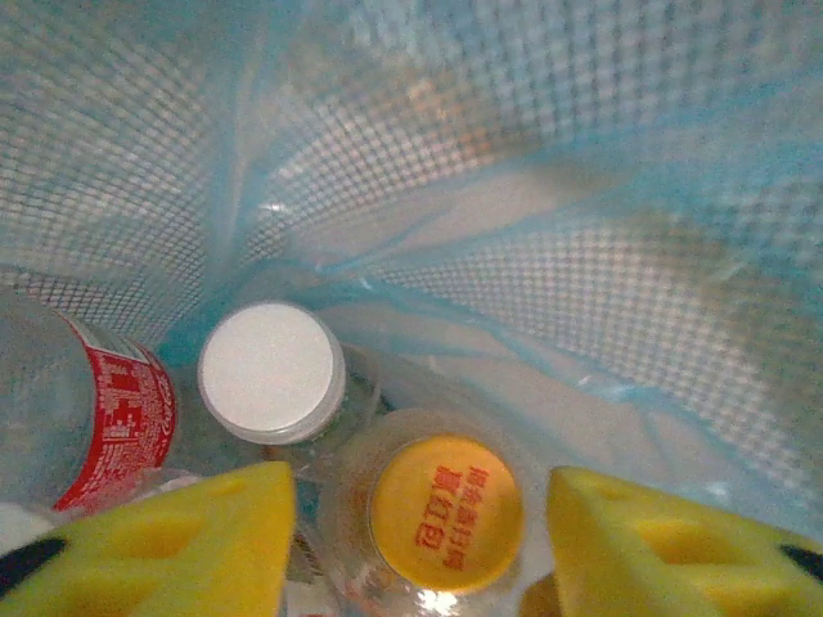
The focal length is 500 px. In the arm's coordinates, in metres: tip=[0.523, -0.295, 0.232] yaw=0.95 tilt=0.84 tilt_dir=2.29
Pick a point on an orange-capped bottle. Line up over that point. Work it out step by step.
Orange-capped bottle: at (445, 513)
Spot straight below the gripper: (416, 491)
Gap right in the image ~ 0.005 m
Gap up in the image ~ -0.004 m
Image right, in the arm's axes = (cos(yaw), sin(yaw)) = (cos(0.95), sin(0.95)) = (0.582, 0.813)
Image up, in the arm's axes = (-sin(yaw), cos(yaw)) = (-0.813, 0.582)
Move = gap right * image right + gap up * image up = 0.005 * (0.582, 0.813) + (-0.004) * (-0.813, 0.582) = (0.006, 0.002) m
Goal = tip + move = (0.523, -0.295) + (0.006, 0.002) = (0.529, -0.293) m
Length of the move = sqrt(0.006**2 + 0.002**2) = 0.006 m
Lined up before moving (within 0.02 m)? 0.006 < 0.02, so yes
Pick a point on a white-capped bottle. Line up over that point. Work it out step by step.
White-capped bottle: at (270, 369)
Spot straight below the gripper: (416, 491)
Gap right in the image ~ -0.031 m
Gap up in the image ~ 0.031 m
Image right, in the arm's axes = (cos(yaw), sin(yaw)) = (cos(0.95), sin(0.95)) = (0.582, 0.813)
Image up, in the arm's axes = (-sin(yaw), cos(yaw)) = (-0.813, 0.582)
Move = gap right * image right + gap up * image up = -0.031 * (0.582, 0.813) + 0.031 * (-0.813, 0.582) = (-0.043, -0.007) m
Goal = tip + move = (0.523, -0.295) + (-0.043, -0.007) = (0.480, -0.302) m
Length of the move = sqrt((-0.043)**2 + (-0.007)**2) = 0.044 m
Lined up before moving (within 0.02 m)? 0.044 >= 0.02, so no
